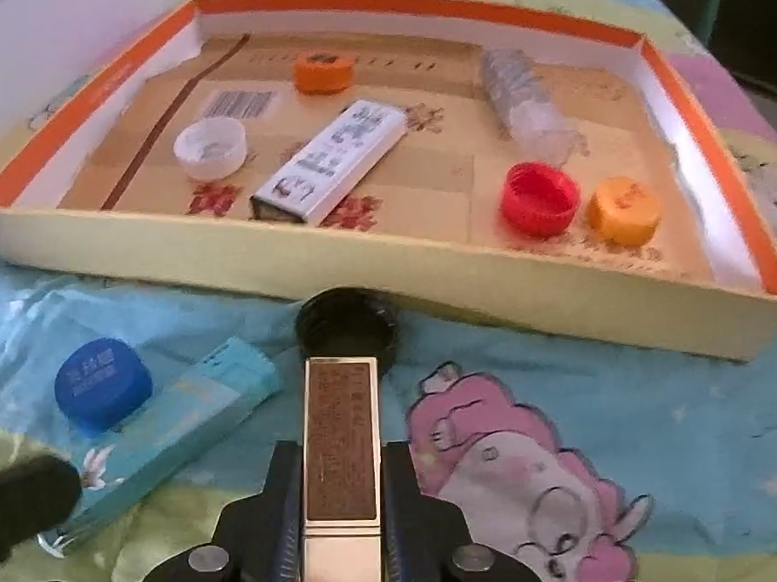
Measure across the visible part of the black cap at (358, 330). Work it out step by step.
Actual span ≈ 3.0 cm
Edge pixels: (297, 315), (398, 340)
Apparent span = √((398 - 297)² + (340 - 315)²) = 104 px
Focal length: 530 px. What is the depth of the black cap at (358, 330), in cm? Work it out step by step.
Distance = focal length × actual span / apparent span = 530 × 3.0 / 104 = 15.3 cm
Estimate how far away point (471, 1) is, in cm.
27.2
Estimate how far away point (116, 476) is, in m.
0.124
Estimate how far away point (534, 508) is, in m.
0.124
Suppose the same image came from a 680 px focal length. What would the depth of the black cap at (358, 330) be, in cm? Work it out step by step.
Distance = focal length × actual span / apparent span = 680 × 3.0 / 104 = 19.6 cm
